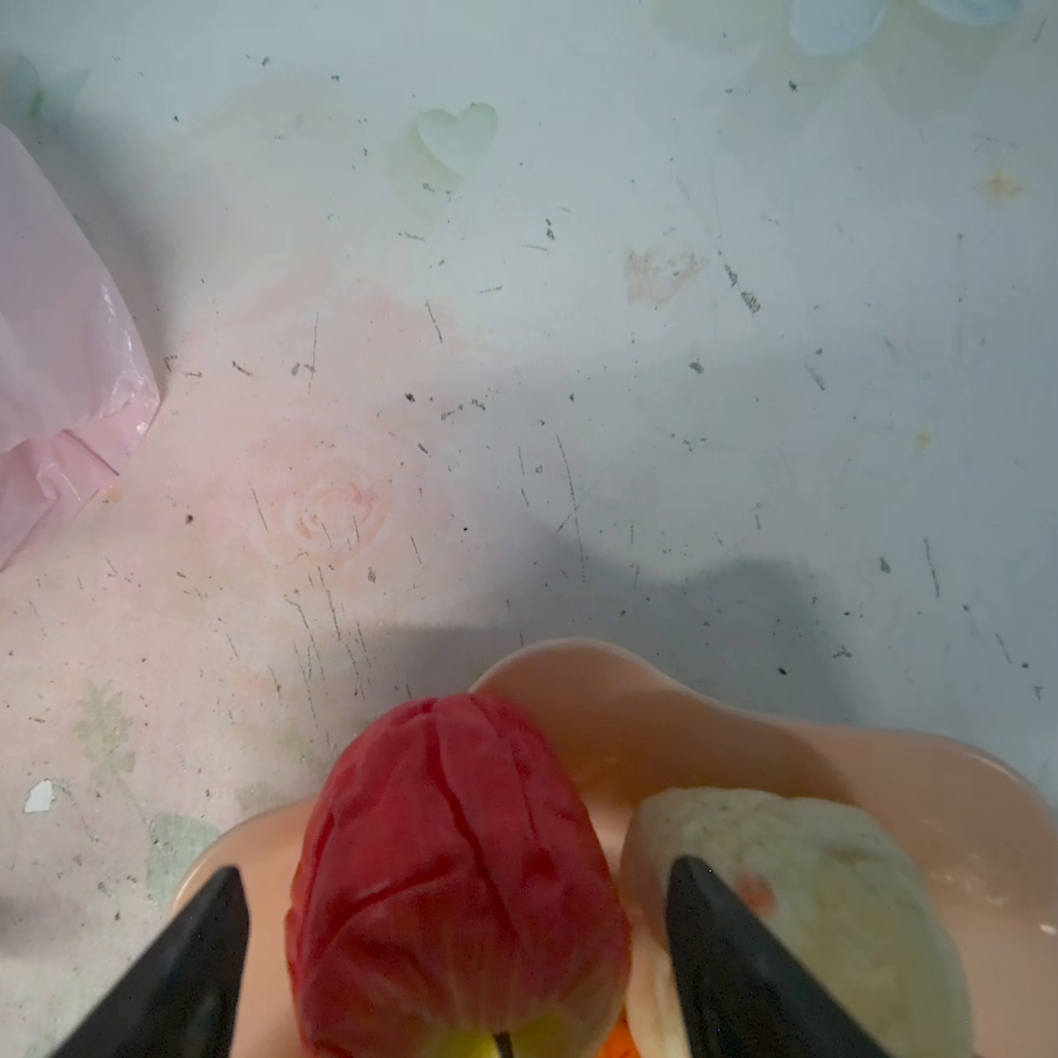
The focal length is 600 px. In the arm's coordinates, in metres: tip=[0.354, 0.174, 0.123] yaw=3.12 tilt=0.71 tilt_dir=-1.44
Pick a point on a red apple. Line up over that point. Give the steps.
Red apple: at (457, 931)
Where the gripper would land: (447, 886)
Error right in the image ~ 0.002 m
Error up in the image ~ -0.006 m
Image right, in the arm's axes = (cos(yaw), sin(yaw)) = (cos(3.12), sin(3.12)) = (-1.000, 0.022)
Image up, in the arm's axes = (-sin(yaw), cos(yaw)) = (-0.022, -1.000)
Move = error right * image right + error up * image up = 0.002 * (-1.000, 0.022) + (-0.006) * (-0.022, -1.000) = (-0.002, 0.006) m
Target = tip + move = (0.354, 0.174) + (-0.002, 0.006) = (0.352, 0.180) m
Length of the move = sqrt((-0.002)**2 + 0.006**2) = 0.006 m
Already lined up (within 0.02 m)? 0.006 < 0.02, so yes
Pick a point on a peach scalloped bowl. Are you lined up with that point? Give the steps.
Peach scalloped bowl: at (639, 736)
Where the gripper would land: (447, 886)
Error right in the image ~ 0.043 m
Error up in the image ~ 0.020 m
Image right, in the arm's axes = (cos(yaw), sin(yaw)) = (cos(3.12), sin(3.12)) = (-1.000, 0.022)
Image up, in the arm's axes = (-sin(yaw), cos(yaw)) = (-0.022, -1.000)
Move = error right * image right + error up * image up = 0.043 * (-1.000, 0.022) + 0.020 * (-0.022, -1.000) = (-0.043, -0.019) m
Target = tip + move = (0.354, 0.174) + (-0.043, -0.019) = (0.311, 0.155) m
Length of the move = sqrt((-0.043)**2 + (-0.019)**2) = 0.047 m
Lined up (within 0.02 m)? 0.047 >= 0.02, so no
